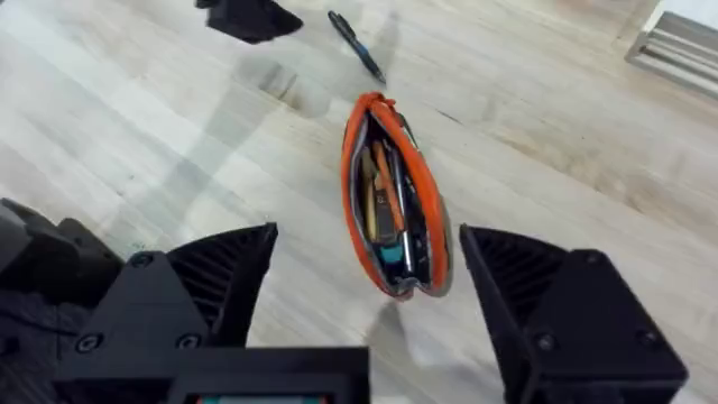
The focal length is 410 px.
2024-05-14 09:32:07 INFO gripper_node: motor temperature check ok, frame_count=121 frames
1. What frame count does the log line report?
The log line reports a frame count of 121 frames.
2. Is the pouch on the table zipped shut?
No, it's open
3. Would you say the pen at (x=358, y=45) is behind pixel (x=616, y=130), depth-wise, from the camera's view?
Yes
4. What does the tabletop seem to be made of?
Light-coloured wood
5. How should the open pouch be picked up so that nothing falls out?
Keep it upright and grip it gently
